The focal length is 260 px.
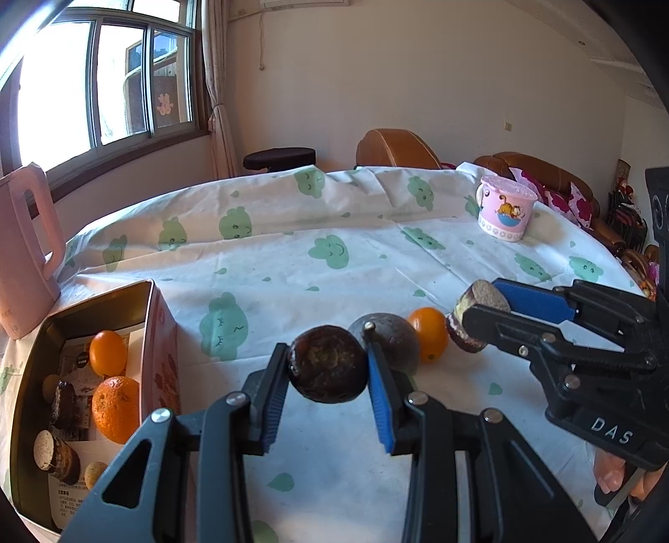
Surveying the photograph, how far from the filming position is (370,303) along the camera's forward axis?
221mm

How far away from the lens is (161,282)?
0.765ft

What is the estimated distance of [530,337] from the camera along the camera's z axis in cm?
8.3

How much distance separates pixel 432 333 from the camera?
6.32 inches

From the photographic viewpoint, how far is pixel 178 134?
1.39 meters

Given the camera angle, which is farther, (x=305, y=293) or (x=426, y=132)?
(x=426, y=132)

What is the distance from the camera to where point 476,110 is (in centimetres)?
175.0

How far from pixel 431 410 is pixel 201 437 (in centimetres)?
7.0

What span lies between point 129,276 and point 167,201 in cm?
12.5

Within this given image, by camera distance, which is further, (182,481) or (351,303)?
(351,303)

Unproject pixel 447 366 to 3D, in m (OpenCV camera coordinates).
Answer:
(0.087, 0.059, 0.165)

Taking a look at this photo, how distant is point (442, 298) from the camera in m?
0.22

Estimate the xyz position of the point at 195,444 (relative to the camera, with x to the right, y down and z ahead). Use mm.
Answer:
(-42, 50, 62)

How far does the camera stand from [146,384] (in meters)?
0.10

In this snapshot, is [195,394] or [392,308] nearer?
[195,394]

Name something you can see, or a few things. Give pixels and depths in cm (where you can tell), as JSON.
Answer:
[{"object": "dark round fruit", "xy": [326, 370], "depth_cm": 9.9}, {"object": "bench", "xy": [280, 158], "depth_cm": 174.8}, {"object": "tin box", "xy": [29, 368]}]

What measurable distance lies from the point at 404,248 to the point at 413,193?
13.4 cm

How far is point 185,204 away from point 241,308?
205mm
